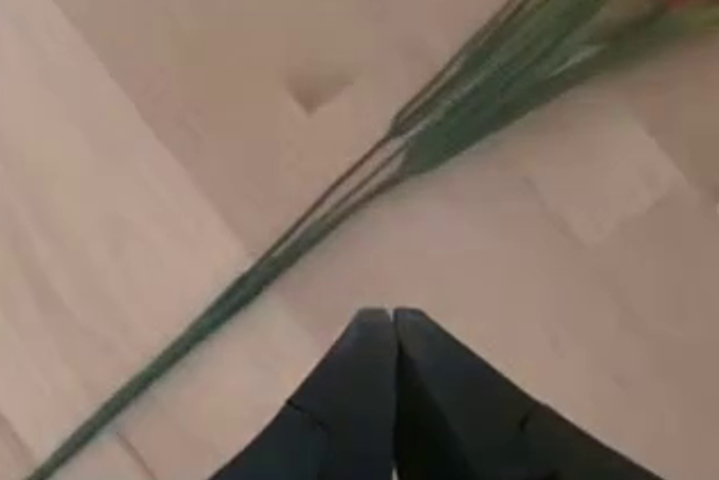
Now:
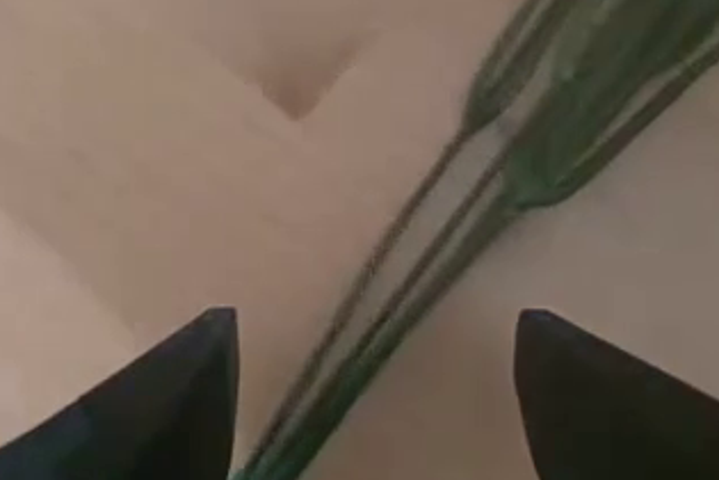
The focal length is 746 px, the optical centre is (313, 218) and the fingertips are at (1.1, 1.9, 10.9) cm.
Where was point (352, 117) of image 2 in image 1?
[335, 118]
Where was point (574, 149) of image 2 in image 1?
[434, 150]
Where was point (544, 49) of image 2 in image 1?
[433, 105]
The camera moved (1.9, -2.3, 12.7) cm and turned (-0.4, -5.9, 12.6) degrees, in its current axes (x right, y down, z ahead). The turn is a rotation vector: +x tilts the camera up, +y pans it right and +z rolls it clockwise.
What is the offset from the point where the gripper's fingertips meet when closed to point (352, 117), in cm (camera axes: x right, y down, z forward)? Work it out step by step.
Same point in image 1: (335, 118)
Lens distortion: small
Without the rotation = (335, 118) rotated by (0.4, 5.9, -12.6) degrees = (389, 101)
Disparity in x = 389 - 352 = 37 px
Pixels from centre = 389 - 313 = 76 px
Depth = (focal length * move right - pixels from centre * move ahead) / disparity = (746 * 1.9 - 76 * 12.7) / 37 = (1417.4 - 965.2) / 37 = 452.2 / 37 = 12.2 cm
Right of the camera = (x - centre x) * depth / focal length = (352 - 313) * 12.2 / 746 = 0.6 cm
Down from the camera = (y - centre y) * depth / focal length = (117 - 218) * 12.2 / 746 = -1.7 cm
Offset = (right, down, depth) - fingertips = (0.6, -1.7, 12.2) - (1.1, 1.9, 10.9) = (-0.5, -3.6, 1.3) cm
Is that point where the fingertips would close? no
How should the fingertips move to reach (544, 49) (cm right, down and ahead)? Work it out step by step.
Same point in image 1: (433, 105)
Lens distortion: small
Without the rotation = (433, 105) rotated by (0.4, 5.9, -12.6) degrees = (484, 65)
Disparity in x = 484 - 544 = -60 px
Pixels from centre = 484 - 313 = 171 px
Depth = (focal length * move right - pixels from centre * move ahead) / disparity = (746 * 1.9 - 171 * 12.7) / (-60) = (1417.4 - 2171.7) / (-60) = -754.3 / (-60) = 12.6 cm
Right of the camera = (x - centre x) * depth / focal length = (544 - 313) * 12.6 / 746 = 3.9 cm
Down from the camera = (y - centre y) * depth / focal length = (49 - 218) * 12.6 / 746 = -2.9 cm
Offset = (right, down, depth) - fingertips = (3.9, -2.9, 12.6) - (1.1, 1.9, 10.9) = (2.8, -4.8, 1.7) cm
Is that point where the fingertips would close? no
